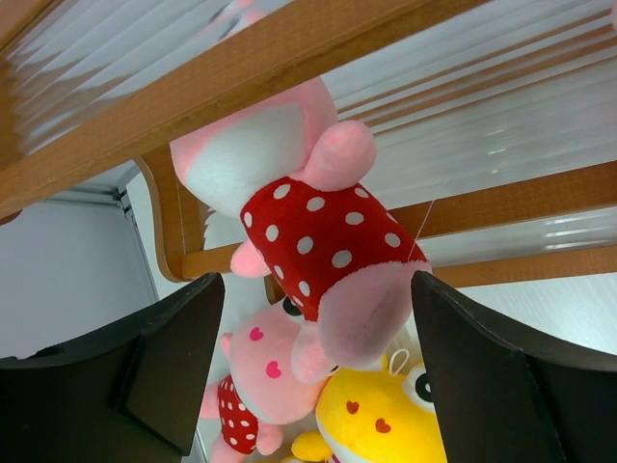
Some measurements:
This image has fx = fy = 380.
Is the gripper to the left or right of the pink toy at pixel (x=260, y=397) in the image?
right

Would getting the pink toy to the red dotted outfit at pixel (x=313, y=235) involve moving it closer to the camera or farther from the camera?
closer

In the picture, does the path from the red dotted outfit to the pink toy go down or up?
down

